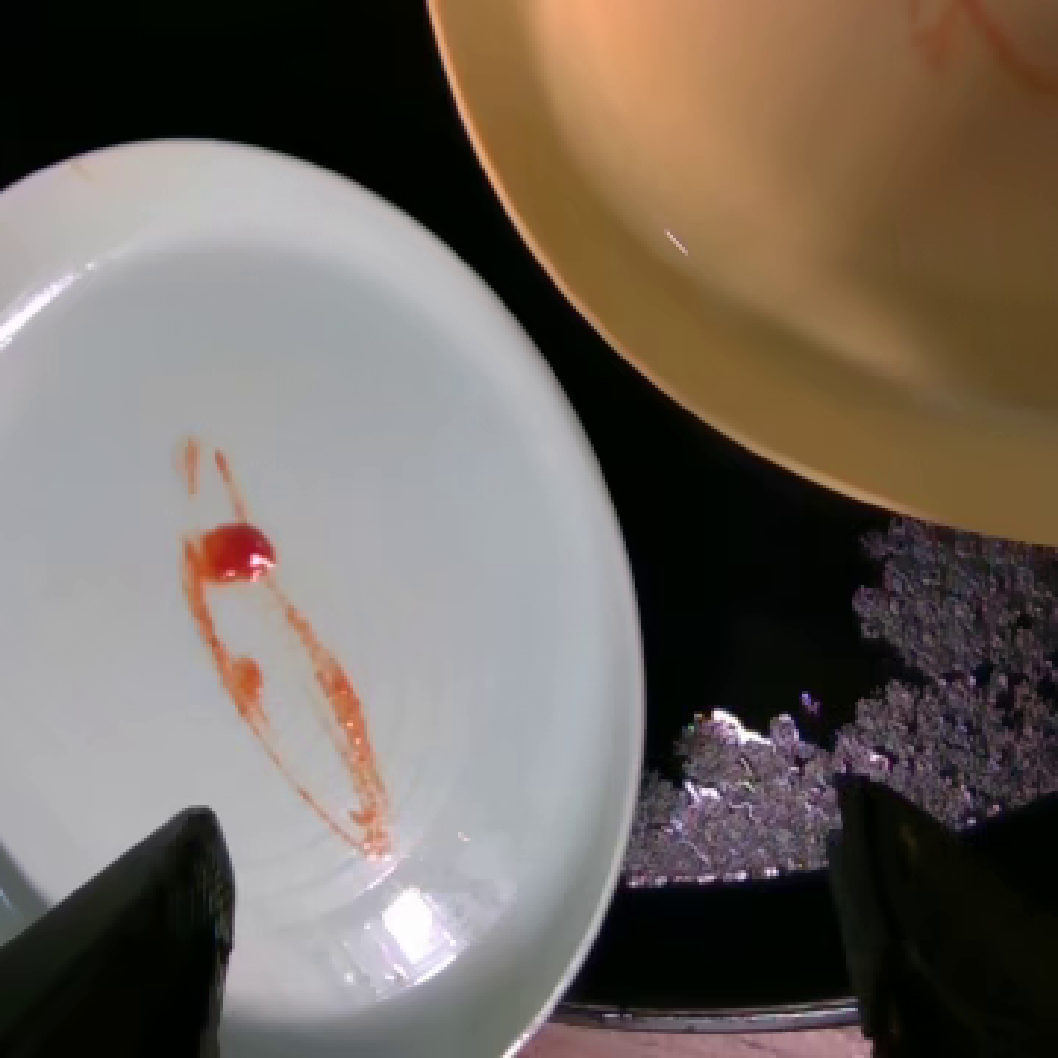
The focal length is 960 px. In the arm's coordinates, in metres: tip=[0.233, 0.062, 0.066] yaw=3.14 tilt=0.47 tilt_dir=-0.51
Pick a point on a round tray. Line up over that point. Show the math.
Round tray: at (959, 648)
Where the gripper would land: (648, 699)
Error right in the image ≈ 0.041 m
Error up in the image ≈ 0.006 m
Image right, in the arm's axes = (cos(yaw), sin(yaw)) = (cos(3.14), sin(3.14)) = (-1.000, 0.002)
Image up, in the arm's axes = (-sin(yaw), cos(yaw)) = (-0.002, -1.000)
Move = error right × image right + error up × image up = 0.041 × (-1.000, 0.002) + 0.006 × (-0.002, -1.000) = (-0.041, -0.006) m
Target = tip + move = (0.233, 0.062) + (-0.041, -0.006) = (0.192, 0.056) m
Length of the move = √((-0.041)² + (-0.006)²) = 0.041 m
Lined up before the move (within 0.02 m)? 0.041 ≥ 0.02, so no
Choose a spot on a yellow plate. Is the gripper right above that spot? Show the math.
Yellow plate: at (988, 239)
Where the gripper would land: (648, 699)
Error right in the image ≈ 0.039 m
Error up in the image ≈ 0.065 m
Image right, in the arm's axes = (cos(yaw), sin(yaw)) = (cos(3.14), sin(3.14)) = (-1.000, 0.002)
Image up, in the arm's axes = (-sin(yaw), cos(yaw)) = (-0.002, -1.000)
Move = error right × image right + error up × image up = 0.039 × (-1.000, 0.002) + 0.065 × (-0.002, -1.000) = (-0.039, -0.065) m
Target = tip + move = (0.233, 0.062) + (-0.039, -0.065) = (0.194, -0.003) m
Length of the move = √((-0.039)² + (-0.065)²) = 0.076 m
Lined up (within 0.02 m)? 0.076 ≥ 0.02, so no
